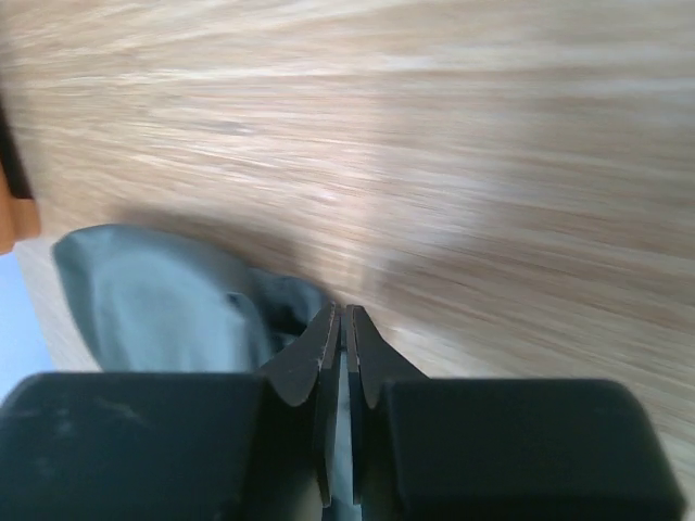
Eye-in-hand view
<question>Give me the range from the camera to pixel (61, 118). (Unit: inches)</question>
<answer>12.5 inches</answer>
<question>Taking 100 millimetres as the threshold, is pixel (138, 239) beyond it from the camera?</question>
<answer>yes</answer>
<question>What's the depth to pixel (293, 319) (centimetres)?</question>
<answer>18.2 centimetres</answer>
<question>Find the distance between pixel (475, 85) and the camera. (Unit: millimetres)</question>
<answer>111 millimetres</answer>
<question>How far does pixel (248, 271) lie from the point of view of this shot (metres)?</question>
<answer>0.194 metres</answer>
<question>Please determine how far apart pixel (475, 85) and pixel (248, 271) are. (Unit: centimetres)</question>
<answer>12.6 centimetres</answer>
